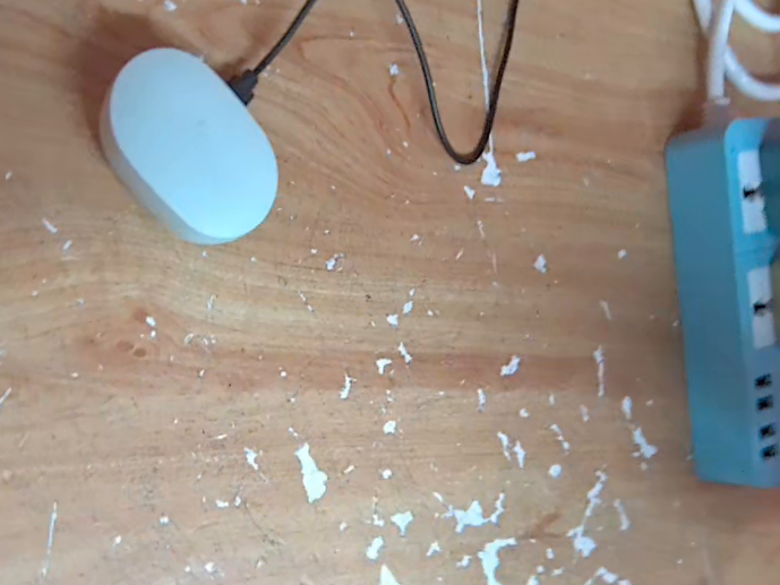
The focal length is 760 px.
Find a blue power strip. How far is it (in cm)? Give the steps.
Pixel: (754, 423)
Opposite edges: (724, 127), (759, 486)
Apparent size = √((759 - 724)² + (486 - 127)²) = 361 px
Physical size ≈ 15.3 cm
Distance from the camera = focal length × physical size / apparent size = 760 × 15.3 / 361 = 32.2 cm
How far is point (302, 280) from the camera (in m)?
0.28
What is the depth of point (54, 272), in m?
0.24
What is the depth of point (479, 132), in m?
0.31
